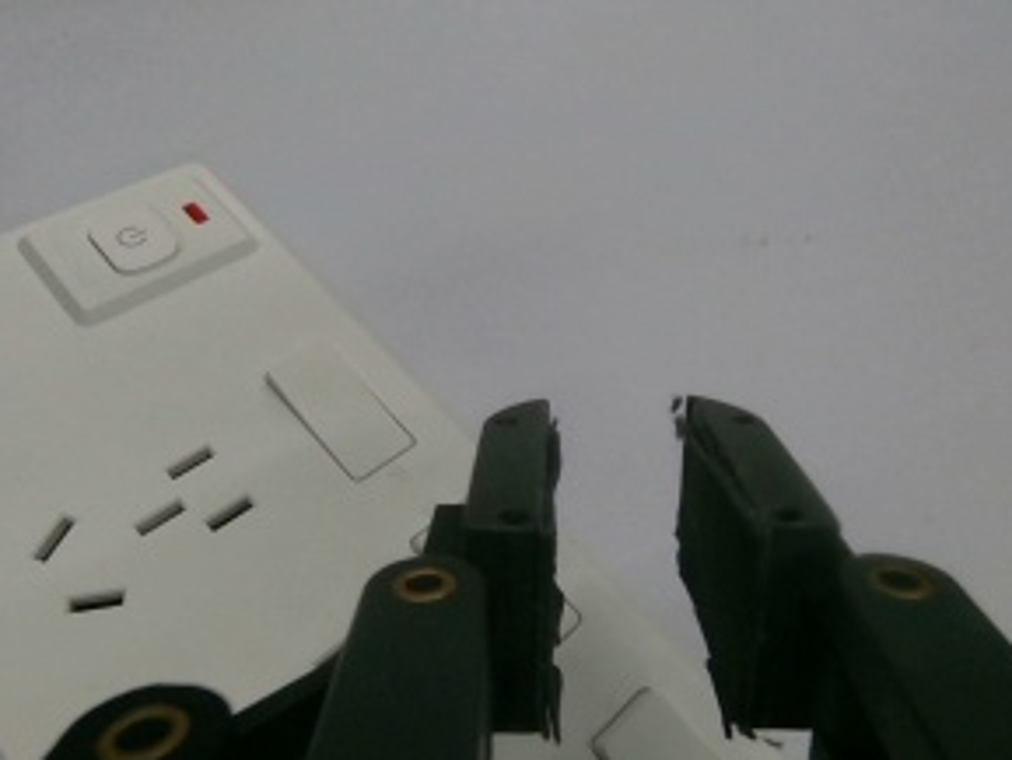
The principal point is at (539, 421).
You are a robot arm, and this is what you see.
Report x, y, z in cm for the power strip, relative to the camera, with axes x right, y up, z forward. -6.9, -0.6, 13.1
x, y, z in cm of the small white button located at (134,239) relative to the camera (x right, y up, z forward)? -8.2, 3.7, 15.3
